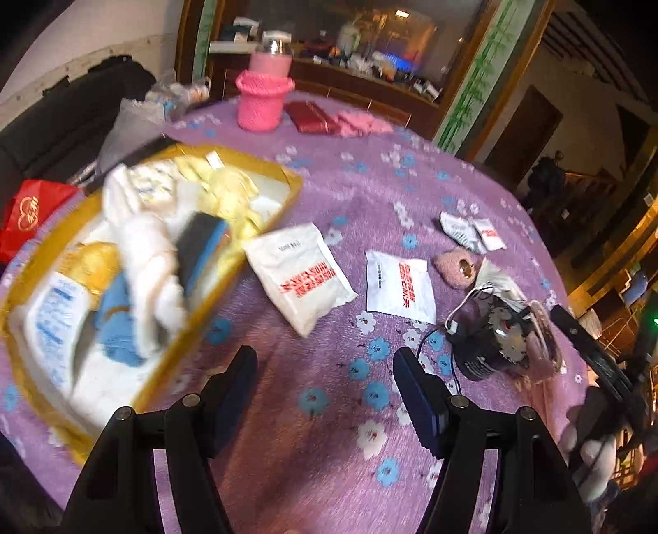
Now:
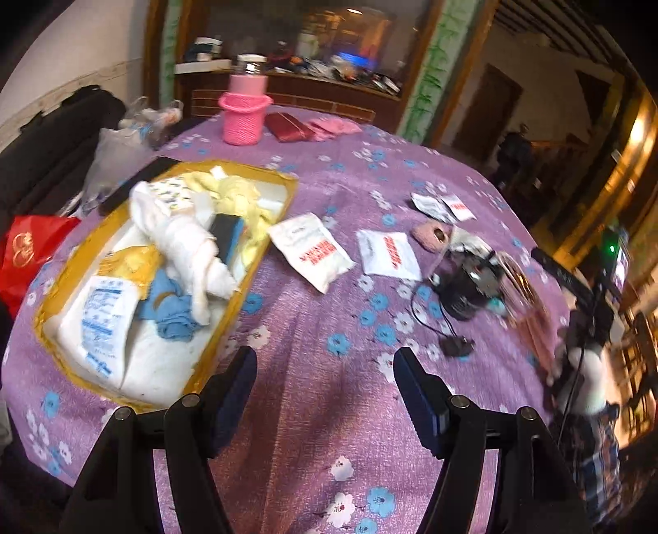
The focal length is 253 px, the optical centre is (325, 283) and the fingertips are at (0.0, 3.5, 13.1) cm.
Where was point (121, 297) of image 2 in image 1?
[71, 304]
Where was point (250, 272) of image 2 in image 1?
[218, 293]
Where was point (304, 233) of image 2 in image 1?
[295, 251]
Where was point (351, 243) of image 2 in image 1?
[357, 267]
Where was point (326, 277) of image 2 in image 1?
[313, 312]
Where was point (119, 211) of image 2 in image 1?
[97, 196]
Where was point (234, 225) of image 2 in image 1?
[212, 229]
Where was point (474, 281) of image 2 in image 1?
[499, 340]
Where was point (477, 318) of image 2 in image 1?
[491, 379]
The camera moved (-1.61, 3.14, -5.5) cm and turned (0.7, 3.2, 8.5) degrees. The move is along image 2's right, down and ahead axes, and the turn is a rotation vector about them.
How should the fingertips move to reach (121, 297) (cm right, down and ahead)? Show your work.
Same point in image 1: (71, 304)
Lens distortion: too large to triangulate
Depth by eye ≈ 14.9 cm
Right of the camera ≈ -15.8 cm
Down from the camera ≈ 1.1 cm
Offset = (right, down, depth) - fingertips = (-15.8, 1.1, 14.9) - (0.0, 3.5, 13.1) = (-15.8, -2.4, 1.8) cm
If I closed now, would that point be between the fingertips? no
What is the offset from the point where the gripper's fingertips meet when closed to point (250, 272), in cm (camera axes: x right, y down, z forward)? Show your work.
Same point in image 1: (218, 293)
Lens distortion: too large to triangulate
Depth by eye ≈ 18.5 cm
Right of the camera = (x - centre x) · depth / focal length = (250 - 325) · 18.5 / 253 = -5.5 cm
Down from the camera = (y - centre y) · depth / focal length = (272 - 283) · 18.5 / 253 = -0.8 cm
Offset = (right, down, depth) - fingertips = (-5.5, -0.8, 18.5) - (0.0, 3.5, 13.1) = (-5.5, -4.3, 5.4) cm
If I closed now, would that point be between the fingertips? no
